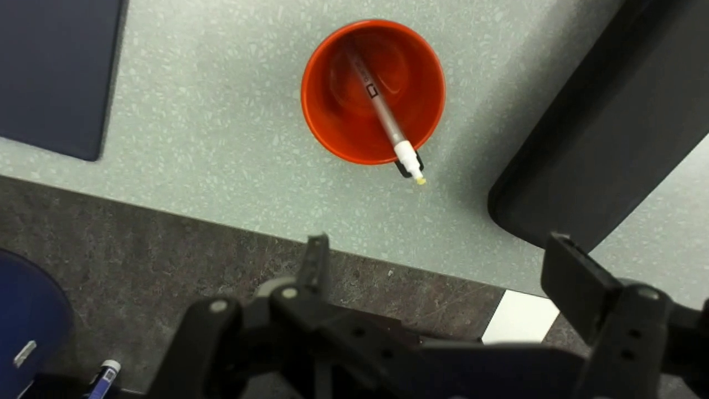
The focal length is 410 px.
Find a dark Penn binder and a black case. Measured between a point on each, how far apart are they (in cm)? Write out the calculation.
Dark Penn binder: at (55, 72), depth ≈ 31.3 cm
Black case: at (597, 132), depth ≈ 29.3 cm
Difference in the image plane ≈ 40.8 cm
Depth difference = 31.3 − 29.3 = 2.0 cm
Distance = √(difference in the image plane² + depth difference²) = √(40.8² + 2.0²) = 40.8 cm
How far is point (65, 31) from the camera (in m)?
0.299
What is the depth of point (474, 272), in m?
0.419
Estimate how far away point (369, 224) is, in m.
0.389
